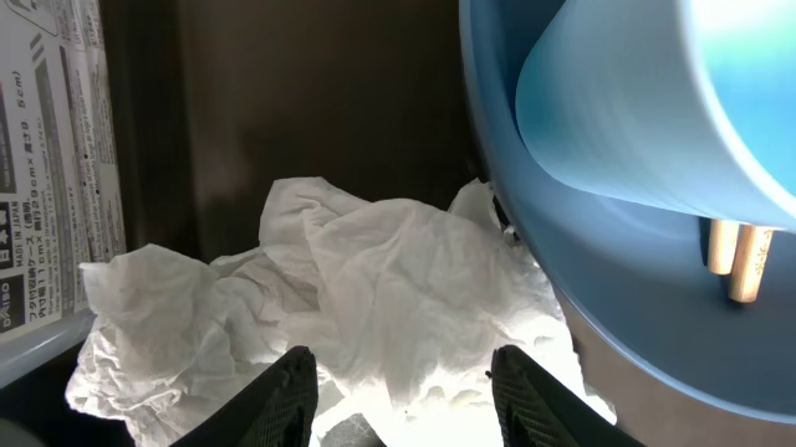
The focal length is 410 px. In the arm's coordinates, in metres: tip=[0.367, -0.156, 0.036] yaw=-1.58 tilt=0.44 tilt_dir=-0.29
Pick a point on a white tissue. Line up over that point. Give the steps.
White tissue: at (388, 283)
Where the gripper would land: (394, 357)
Offset right in the picture ≈ -0.001 m
Offset up in the picture ≈ 0.018 m
Picture right, in the arm's axes = (cos(yaw), sin(yaw)) = (cos(-1.58), sin(-1.58)) = (-0.009, -1.000)
Picture up, in the arm's axes = (-sin(yaw), cos(yaw)) = (1.000, -0.009)
Move = offset right × picture right + offset up × picture up = -0.001 × (-0.009, -1.000) + 0.018 × (1.000, -0.009) = (0.018, 0.001) m
New position = tip + move = (0.367, -0.156) + (0.018, 0.001) = (0.385, -0.155) m
Distance to move = √(0.018² + 0.001²) = 0.018 m
Lined up already (within 0.02 m)? 0.018 < 0.02, so yes
